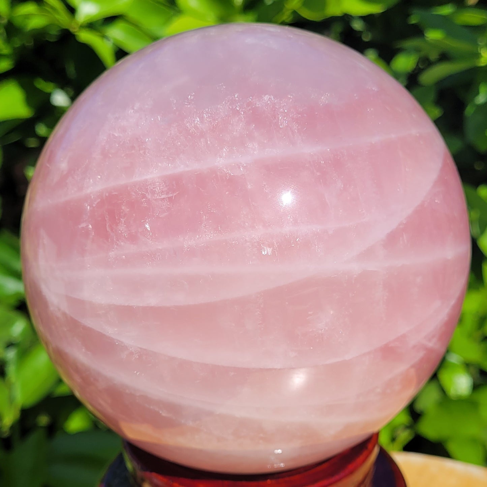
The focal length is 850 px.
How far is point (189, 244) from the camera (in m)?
0.24
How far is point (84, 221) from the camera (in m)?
0.25
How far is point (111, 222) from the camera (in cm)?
24.5
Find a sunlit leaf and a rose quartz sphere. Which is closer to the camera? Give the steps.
Sunlit leaf: at (445, 70), depth ≈ 37.3 cm
Rose quartz sphere: at (247, 249), depth ≈ 23.8 cm
Comparison: 23.8 < 37.3
Answer: rose quartz sphere
